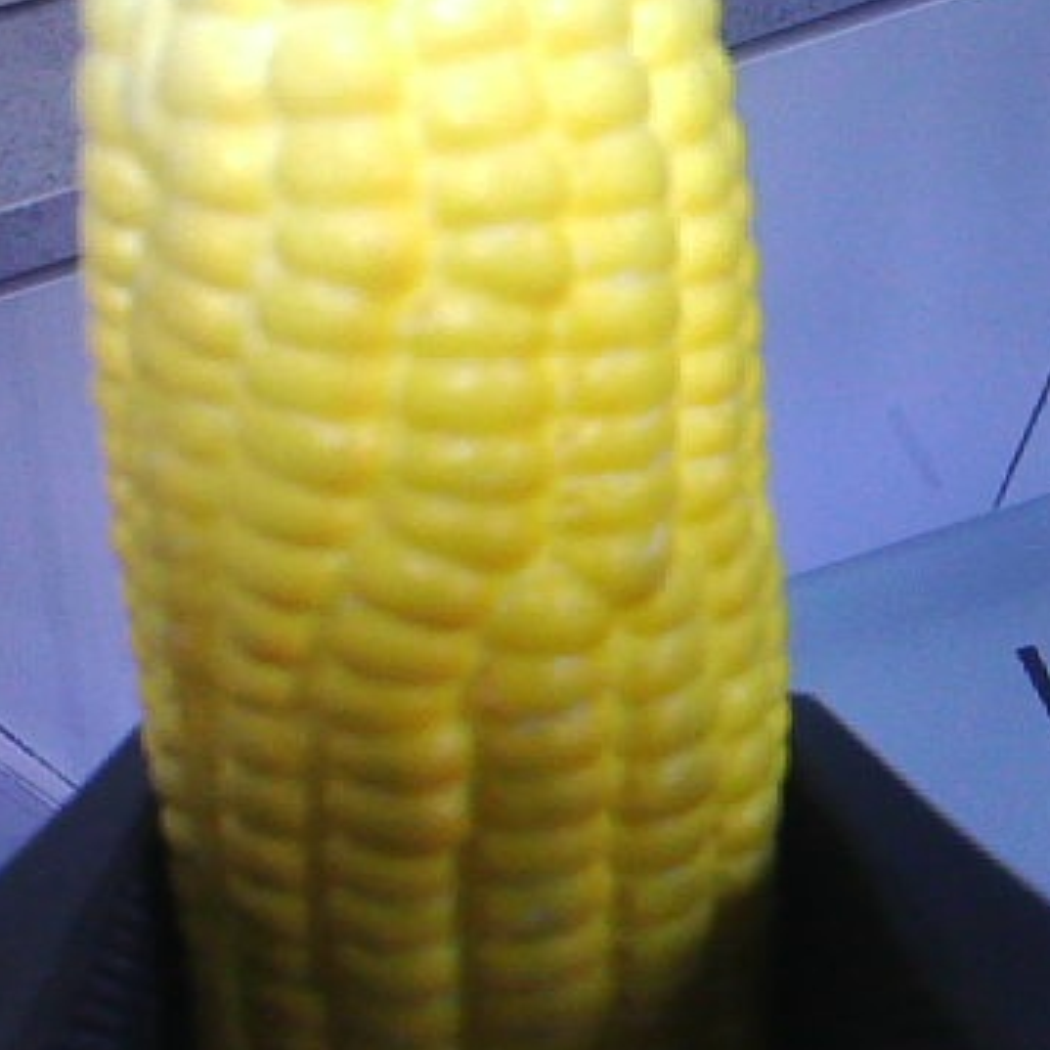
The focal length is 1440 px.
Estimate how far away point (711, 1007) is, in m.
0.101
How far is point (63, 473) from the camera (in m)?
0.774
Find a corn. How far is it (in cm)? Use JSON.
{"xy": [420, 256], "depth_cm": 8.1}
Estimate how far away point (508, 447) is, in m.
0.084
